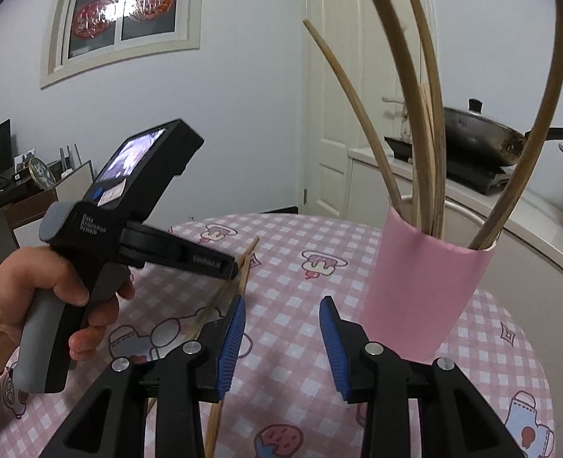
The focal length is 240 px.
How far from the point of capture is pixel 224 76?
1.24 metres

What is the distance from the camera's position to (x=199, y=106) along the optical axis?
126.7 centimetres

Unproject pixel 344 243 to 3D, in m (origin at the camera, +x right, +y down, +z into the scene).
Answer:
(0.081, 0.018, 0.307)

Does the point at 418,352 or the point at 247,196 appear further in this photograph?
the point at 247,196

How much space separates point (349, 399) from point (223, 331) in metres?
0.05

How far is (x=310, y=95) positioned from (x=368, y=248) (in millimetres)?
1403

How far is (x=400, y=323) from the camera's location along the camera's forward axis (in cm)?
14.2

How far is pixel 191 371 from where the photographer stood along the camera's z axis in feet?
0.21

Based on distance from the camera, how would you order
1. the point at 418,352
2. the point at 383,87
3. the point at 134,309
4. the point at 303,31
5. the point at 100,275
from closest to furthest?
the point at 100,275 → the point at 418,352 → the point at 134,309 → the point at 383,87 → the point at 303,31

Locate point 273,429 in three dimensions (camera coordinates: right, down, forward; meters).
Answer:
(-0.005, 0.123, 0.114)

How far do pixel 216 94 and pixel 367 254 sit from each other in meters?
1.39

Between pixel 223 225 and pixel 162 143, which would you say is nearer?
pixel 162 143

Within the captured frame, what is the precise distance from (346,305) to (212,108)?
4.686ft

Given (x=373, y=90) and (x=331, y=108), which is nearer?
(x=373, y=90)

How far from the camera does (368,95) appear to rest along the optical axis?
1003 mm

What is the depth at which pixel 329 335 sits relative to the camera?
0.10 m

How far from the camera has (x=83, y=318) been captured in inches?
4.29

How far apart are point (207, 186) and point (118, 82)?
0.90 m

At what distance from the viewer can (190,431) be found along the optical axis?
41 millimetres

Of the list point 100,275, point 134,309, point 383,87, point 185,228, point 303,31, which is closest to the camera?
point 100,275

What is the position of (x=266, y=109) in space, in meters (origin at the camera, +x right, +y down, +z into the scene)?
(-0.093, -0.764, 1.445)

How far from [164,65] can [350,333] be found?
1546 millimetres

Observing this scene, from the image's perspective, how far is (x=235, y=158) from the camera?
4.957 feet
